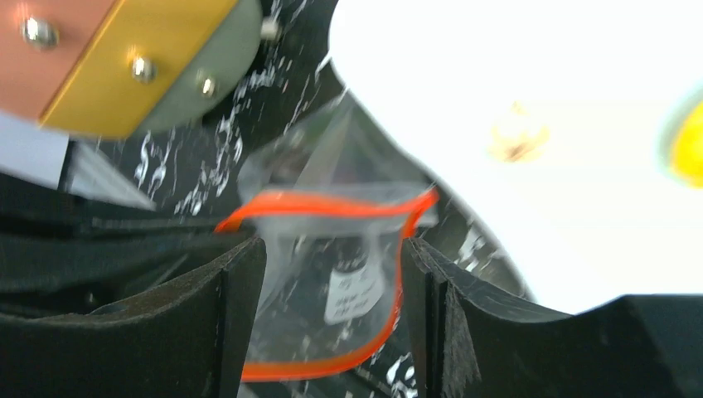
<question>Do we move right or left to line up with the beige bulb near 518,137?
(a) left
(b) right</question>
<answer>(b)</answer>
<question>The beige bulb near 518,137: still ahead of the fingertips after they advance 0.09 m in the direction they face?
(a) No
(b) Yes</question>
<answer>(b)</answer>
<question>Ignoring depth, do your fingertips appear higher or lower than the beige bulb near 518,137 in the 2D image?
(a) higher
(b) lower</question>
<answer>(b)</answer>
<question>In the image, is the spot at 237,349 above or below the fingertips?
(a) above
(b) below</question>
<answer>(b)</answer>
